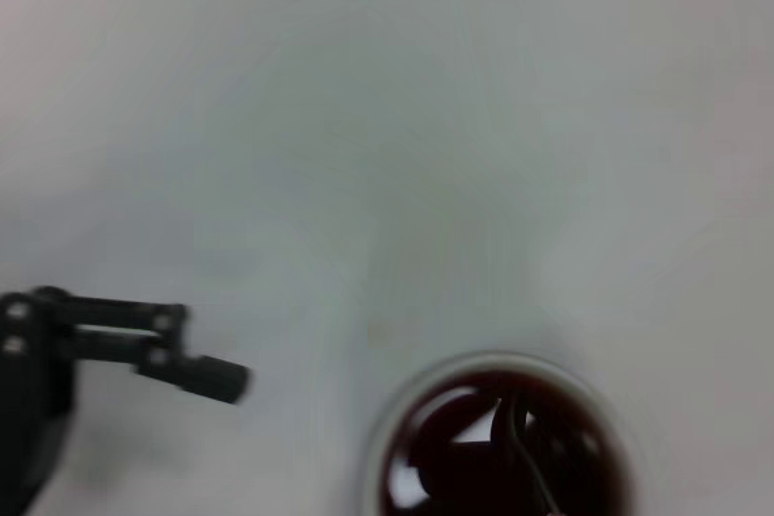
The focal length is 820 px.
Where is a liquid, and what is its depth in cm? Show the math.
Position in the image: (456, 467)
Edge pixels: (389, 446), (613, 446)
Size in the image = 613 − 389 = 224 px
Physical size ≈ 8.4 cm
Depth = focal length × physical size ÷ size in the image = 820 × 8.4 ÷ 224 = 30.8 cm
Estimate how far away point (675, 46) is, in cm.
36.0
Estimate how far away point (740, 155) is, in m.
0.34
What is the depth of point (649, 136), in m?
0.35
